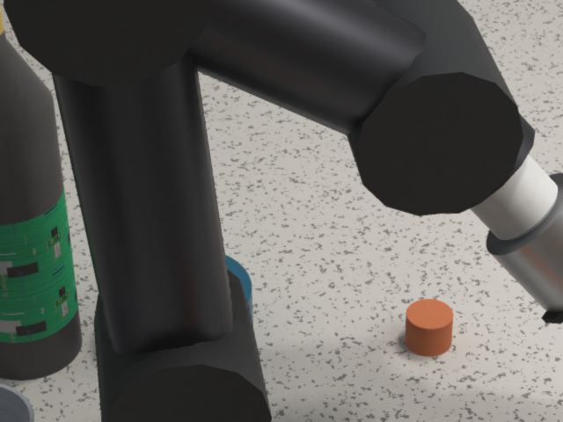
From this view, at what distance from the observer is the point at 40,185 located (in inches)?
45.77

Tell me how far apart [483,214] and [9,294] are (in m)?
0.379

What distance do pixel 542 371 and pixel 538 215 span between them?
240mm

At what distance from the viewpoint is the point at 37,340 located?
1237 millimetres

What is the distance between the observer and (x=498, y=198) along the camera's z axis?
1.048 meters

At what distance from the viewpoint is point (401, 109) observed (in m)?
0.979

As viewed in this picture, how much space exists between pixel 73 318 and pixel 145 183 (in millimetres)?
364

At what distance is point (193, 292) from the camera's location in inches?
38.58

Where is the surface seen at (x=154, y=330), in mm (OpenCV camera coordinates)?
(-80, 75, 989)

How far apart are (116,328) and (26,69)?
0.237m

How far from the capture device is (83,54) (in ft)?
2.774

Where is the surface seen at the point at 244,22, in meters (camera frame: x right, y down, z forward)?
(-0.021, -0.108, 0.896)

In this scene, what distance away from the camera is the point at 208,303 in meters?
0.993

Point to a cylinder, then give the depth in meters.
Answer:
(428,327), 1.256 meters

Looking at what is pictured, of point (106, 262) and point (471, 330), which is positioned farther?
point (471, 330)

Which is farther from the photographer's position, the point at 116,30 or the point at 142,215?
the point at 142,215

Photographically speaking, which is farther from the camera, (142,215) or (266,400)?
(266,400)

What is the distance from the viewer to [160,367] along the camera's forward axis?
0.985 metres
